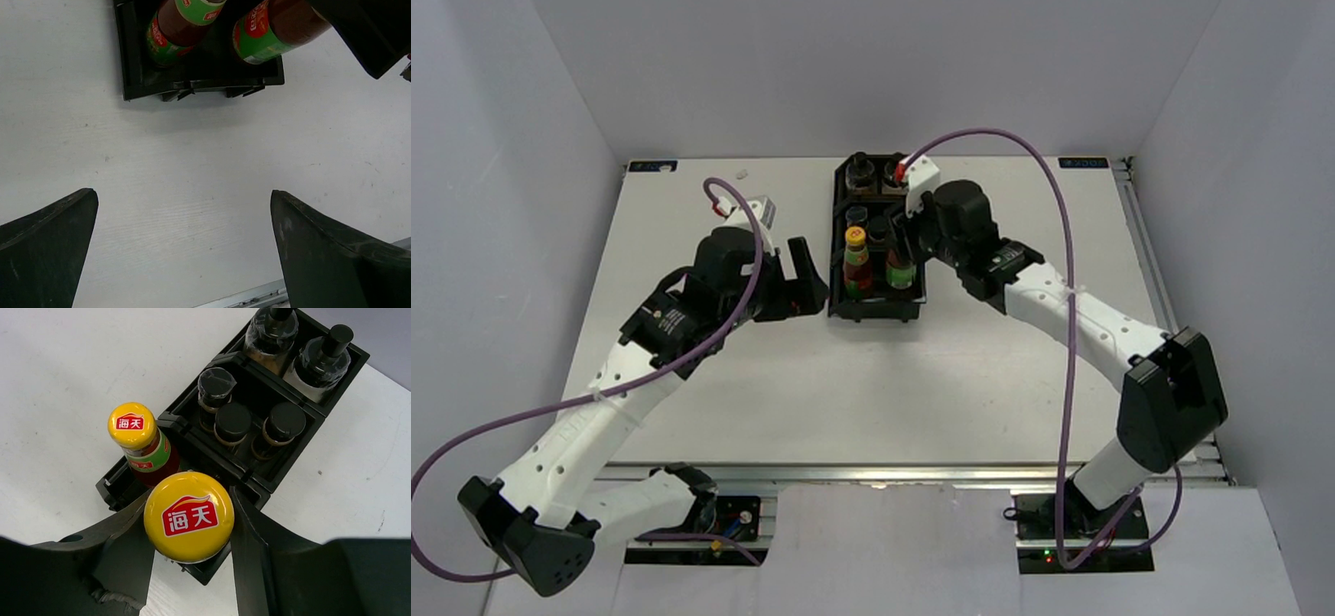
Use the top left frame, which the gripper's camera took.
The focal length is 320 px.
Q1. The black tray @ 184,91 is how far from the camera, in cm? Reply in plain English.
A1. The estimated depth of the black tray @ 184,91 from the camera is 33.8 centimetres.

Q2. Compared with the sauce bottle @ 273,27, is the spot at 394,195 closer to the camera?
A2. no

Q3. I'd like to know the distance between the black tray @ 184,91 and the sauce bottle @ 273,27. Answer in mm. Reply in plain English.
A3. Taking depth into account, the black tray @ 184,91 and the sauce bottle @ 273,27 are 109 millimetres apart.

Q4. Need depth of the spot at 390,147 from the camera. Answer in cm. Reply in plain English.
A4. The spot at 390,147 lies at roughly 55.5 centimetres from the camera.

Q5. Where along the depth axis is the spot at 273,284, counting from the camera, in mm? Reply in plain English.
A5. Along the camera's viewing axis, the spot at 273,284 is 453 millimetres out.

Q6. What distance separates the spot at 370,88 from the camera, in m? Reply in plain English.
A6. From the lens, the spot at 370,88 is about 0.543 metres away.

